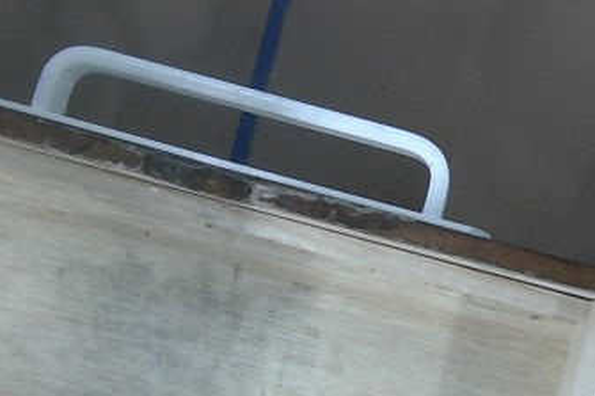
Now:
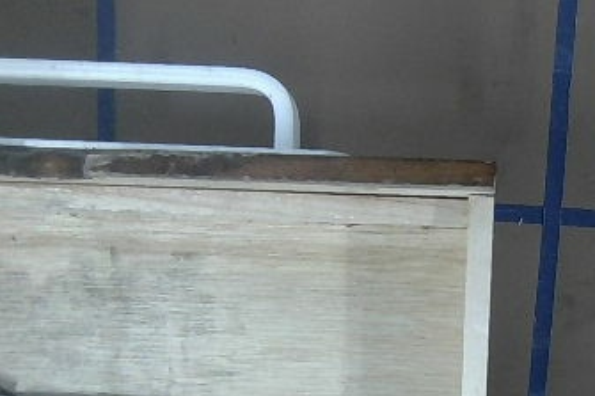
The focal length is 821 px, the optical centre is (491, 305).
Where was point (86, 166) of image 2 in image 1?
[253, 194]
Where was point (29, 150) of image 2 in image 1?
[199, 164]
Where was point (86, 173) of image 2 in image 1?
[250, 200]
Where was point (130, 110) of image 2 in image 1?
[269, 131]
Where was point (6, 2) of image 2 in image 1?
[181, 6]
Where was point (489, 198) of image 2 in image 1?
out of view
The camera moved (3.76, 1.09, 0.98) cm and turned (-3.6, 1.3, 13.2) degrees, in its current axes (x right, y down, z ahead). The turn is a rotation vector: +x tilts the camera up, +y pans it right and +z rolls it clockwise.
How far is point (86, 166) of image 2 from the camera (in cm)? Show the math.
In image 1: (253, 194)
Lens distortion: small
With the camera's turn undone = (253, 194) rotated by (3.6, -1.3, -13.2) degrees = (205, 201)
Shift in x = 205 - 86 = 119 px
Pixels from centre = 205 - 491 = -286 px
Depth = (focal length · move right - pixels from centre · move ahead) / shift = (821 · 3.76 - (-286) · 0.98) / 119 = (3086.96 - (-280.28)) / 119 = 3367.24 / 119 = 28.3 cm
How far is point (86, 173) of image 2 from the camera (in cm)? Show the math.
In image 1: (250, 200)
Lens distortion: small
With the camera's turn undone = (250, 200) rotated by (3.6, -1.3, -13.2) degrees = (204, 208)
Shift in x = 204 - 86 = 118 px
Pixels from centre = 204 - 491 = -287 px
Depth = (focal length · move right - pixels from centre · move ahead) / shift = (821 · 3.76 - (-287) · 0.98) / 118 = (3086.96 - (-281.26)) / 118 = 3368.22 / 118 = 28.5 cm
